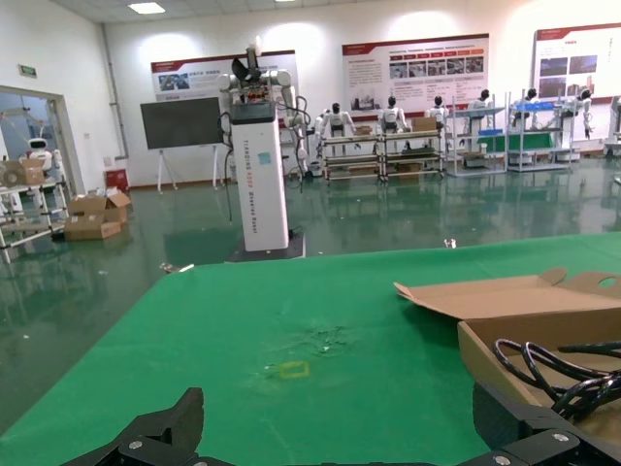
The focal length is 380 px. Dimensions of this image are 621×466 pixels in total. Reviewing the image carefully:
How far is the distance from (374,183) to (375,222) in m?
1.716

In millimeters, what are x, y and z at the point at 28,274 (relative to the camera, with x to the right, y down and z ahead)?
(-2534, 391, 3416)

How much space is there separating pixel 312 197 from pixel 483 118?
3243 mm

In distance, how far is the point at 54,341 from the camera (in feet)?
7.699

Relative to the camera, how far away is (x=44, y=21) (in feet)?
18.068

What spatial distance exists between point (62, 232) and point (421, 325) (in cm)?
514.2

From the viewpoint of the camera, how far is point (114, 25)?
651.6cm

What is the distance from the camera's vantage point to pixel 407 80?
6513 millimetres

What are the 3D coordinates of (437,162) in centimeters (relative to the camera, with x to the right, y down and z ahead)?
(204.9, -108.5, 602.4)

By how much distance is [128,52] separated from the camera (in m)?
6.578

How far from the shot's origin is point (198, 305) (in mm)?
733

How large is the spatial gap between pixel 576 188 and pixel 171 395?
5.421 m

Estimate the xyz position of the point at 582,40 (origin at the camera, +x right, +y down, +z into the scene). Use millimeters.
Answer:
(4465, -3100, 6119)

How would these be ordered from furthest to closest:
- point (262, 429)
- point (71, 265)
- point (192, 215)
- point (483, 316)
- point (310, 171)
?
point (310, 171), point (192, 215), point (71, 265), point (483, 316), point (262, 429)

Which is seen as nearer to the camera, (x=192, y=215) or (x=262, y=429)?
(x=262, y=429)

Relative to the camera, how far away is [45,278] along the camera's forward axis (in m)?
3.297

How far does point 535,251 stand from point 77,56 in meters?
7.281

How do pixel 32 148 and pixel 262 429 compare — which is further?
pixel 32 148

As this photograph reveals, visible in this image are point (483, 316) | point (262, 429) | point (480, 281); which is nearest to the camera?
point (262, 429)

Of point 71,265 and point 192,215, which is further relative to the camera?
point 192,215

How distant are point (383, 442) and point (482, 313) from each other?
284 mm

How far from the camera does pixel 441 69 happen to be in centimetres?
643.9

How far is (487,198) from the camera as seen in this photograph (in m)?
4.404
